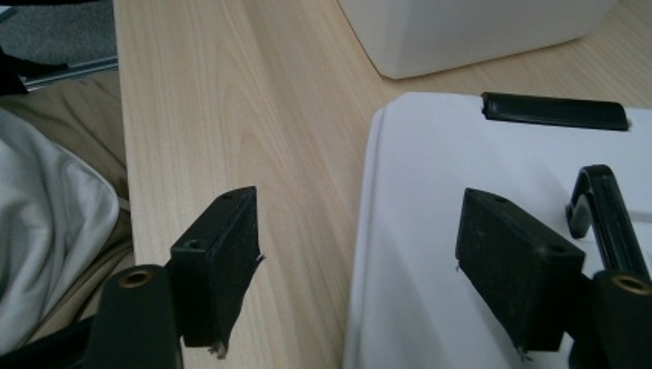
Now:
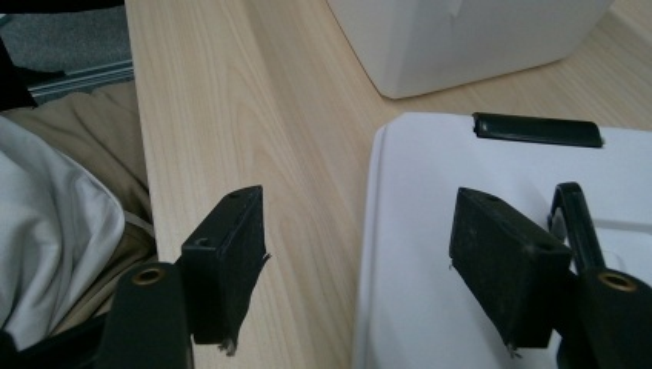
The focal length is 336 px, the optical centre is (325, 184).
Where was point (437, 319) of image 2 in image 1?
[438, 321]
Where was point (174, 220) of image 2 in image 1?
[153, 210]
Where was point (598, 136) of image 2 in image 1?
[624, 117]
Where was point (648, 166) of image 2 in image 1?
out of view
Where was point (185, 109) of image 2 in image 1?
[170, 92]
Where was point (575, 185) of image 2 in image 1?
[606, 168]
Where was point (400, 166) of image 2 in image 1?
[399, 151]
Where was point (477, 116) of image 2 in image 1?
[486, 96]
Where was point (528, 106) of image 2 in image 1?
[542, 88]
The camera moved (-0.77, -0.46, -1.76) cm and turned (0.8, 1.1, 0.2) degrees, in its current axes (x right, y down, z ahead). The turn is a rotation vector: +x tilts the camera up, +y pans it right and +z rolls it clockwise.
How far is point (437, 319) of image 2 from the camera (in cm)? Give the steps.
Same point in image 1: (438, 321)
Lens distortion: small
Corrected for the turn = (438, 321) rotated by (-0.8, -1.1, -0.2) degrees = (432, 325)
Parallax in y = 325 − 319 = 6 px, too small to triangulate
Estimated depth ≈ 14.3 cm
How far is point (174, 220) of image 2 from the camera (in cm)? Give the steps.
Same point in image 1: (153, 210)
Lens distortion: small
Corrected for the turn = (153, 210) rotated by (-0.8, -1.1, -0.2) degrees = (145, 216)
Parallax in x = 145 − 174 = -29 px
Pixels from centre = 145 − 325 = -180 px
Depth = (focal length × move right − pixels from centre × move ahead) ÷ parallax = (336 × (-0.77) − (-180) × (-1.76)) ÷ (-29) = (-258.72 − 316.8) ÷ (-29) = -575.52 ÷ (-29) = 19.8 cm
